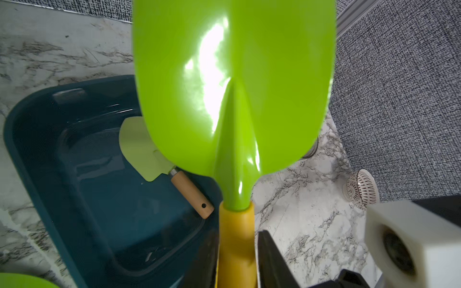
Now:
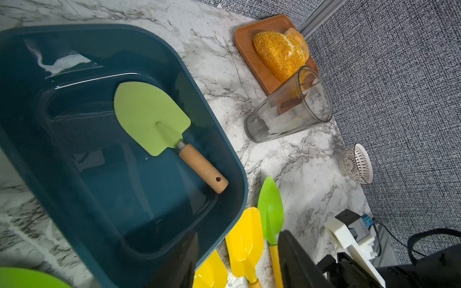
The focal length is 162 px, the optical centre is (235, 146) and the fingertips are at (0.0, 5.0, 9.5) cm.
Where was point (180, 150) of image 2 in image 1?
[172, 177]
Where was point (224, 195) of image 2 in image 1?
[209, 221]
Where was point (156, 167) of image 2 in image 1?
[150, 191]
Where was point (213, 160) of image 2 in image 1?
[201, 187]
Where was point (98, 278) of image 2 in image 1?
[79, 287]
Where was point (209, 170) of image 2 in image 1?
[197, 196]
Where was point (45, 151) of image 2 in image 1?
[59, 177]
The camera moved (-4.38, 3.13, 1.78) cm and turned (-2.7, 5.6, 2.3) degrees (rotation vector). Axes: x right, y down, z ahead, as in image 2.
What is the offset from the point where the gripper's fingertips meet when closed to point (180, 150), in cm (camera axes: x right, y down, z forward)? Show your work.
Match in image 1: (172, 177)
Lens distortion: small
With the camera's turn undone = (172, 177) rotated by (2.7, -5.6, -2.3) degrees = (155, 173)
Shift in x = 155 − 180 = -25 px
Pixels from centre = 155 − 235 = -80 px
Depth = (focal length × move right − pixels from centre × move ahead) / shift = (162 × (-4.38) − (-80) × 1.78) / (-25) = (-709.56 − (-142.4)) / (-25) = -567.16 / (-25) = 22.7 cm
Right of the camera = (x − centre x) × depth / focal length = (180 − 235) × 22.7 / 162 = -7.7 cm
Down from the camera = (y − centre y) × depth / focal length = (150 − 146) × 22.7 / 162 = 0.6 cm
From the fingertips = (right, down, depth) − fingertips = (-7.7, 0.6, 22.7) − (0.0, 5.0, 9.5) = (-7.7, -4.4, 13.2) cm
Would the fingertips close on that exact spot? no
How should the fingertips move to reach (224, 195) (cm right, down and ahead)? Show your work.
Match in image 1: (209, 221)
Lens distortion: small
With the camera's turn undone = (209, 221) rotated by (2.7, -5.6, -2.3) degrees = (196, 215)
Shift in x = 196 − 224 = -28 px
Pixels from centre = 196 − 235 = -39 px
Depth = (focal length × move right − pixels from centre × move ahead) / shift = (162 × (-4.38) − (-39) × 1.78) / (-28) = (-709.56 − (-69.42)) / (-28) = -640.14 / (-28) = 22.9 cm
Right of the camera ≈ -1.6 cm
Down from the camera ≈ 6.6 cm
From the fingertips = (right, down, depth) − fingertips = (-1.6, 6.6, 22.9) − (0.0, 5.0, 9.5) = (-1.6, 1.6, 13.4) cm
Would the fingertips close on that exact spot? no
